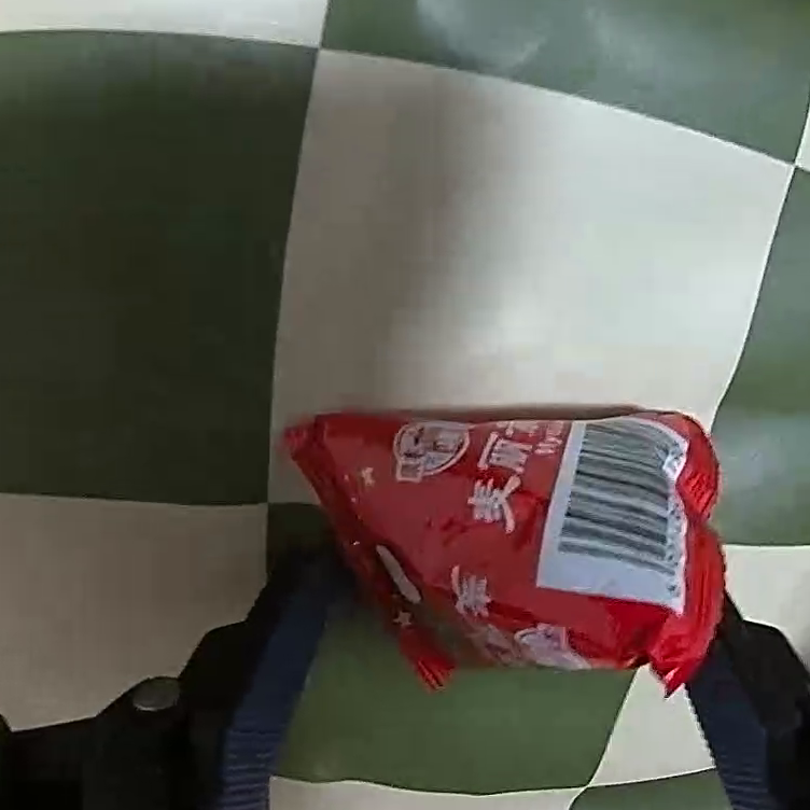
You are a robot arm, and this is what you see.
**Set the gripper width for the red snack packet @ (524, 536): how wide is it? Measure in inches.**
About 1.4 in.

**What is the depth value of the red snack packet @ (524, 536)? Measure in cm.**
8.3 cm.

